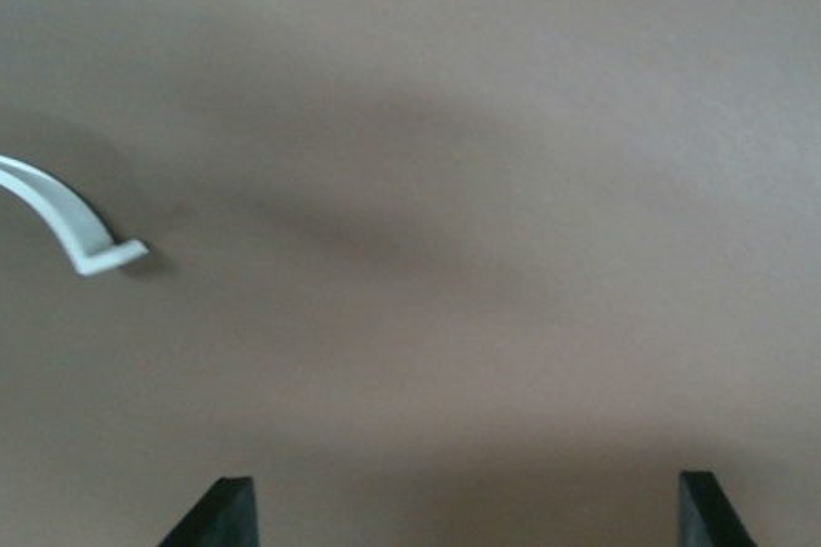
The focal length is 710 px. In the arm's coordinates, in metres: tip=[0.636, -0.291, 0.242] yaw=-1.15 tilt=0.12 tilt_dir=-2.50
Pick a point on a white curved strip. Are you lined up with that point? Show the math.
White curved strip: at (33, 193)
Going straight down, the gripper lands at: (486, 241)
Gap right in the image ≈ -0.237 m
Gap up in the image ≈ 0.037 m
Image right, in the arm's axes = (cos(yaw), sin(yaw)) = (cos(-1.15), sin(-1.15)) = (0.408, -0.913)
Image up, in the arm's axes = (-sin(yaw), cos(yaw)) = (0.913, 0.408)
Move = gap right × image right + gap up × image up = -0.237 × (0.408, -0.913) + 0.037 × (0.913, 0.408) = (-0.063, 0.231) m
New position = tip + move = (0.636, -0.291) + (-0.063, 0.231) = (0.573, -0.060) m
Length of the move = √((-0.063)² + 0.231²) = 0.239 m
Lined up (within 0.02 m)? 0.239 ≥ 0.02, so no
